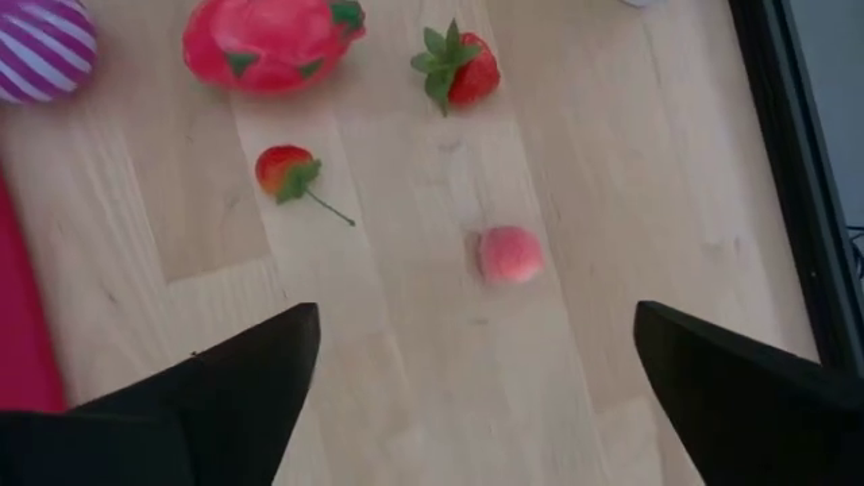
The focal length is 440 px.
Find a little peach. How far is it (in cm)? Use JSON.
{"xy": [509, 254], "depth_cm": 21.2}
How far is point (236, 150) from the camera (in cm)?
20.7
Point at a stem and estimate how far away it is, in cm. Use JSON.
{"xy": [328, 207], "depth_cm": 20.0}
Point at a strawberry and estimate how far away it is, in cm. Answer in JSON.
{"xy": [459, 70], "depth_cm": 20.7}
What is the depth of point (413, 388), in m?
0.22
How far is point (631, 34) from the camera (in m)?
0.26
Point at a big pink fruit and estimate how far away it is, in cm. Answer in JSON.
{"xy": [272, 43], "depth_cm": 17.5}
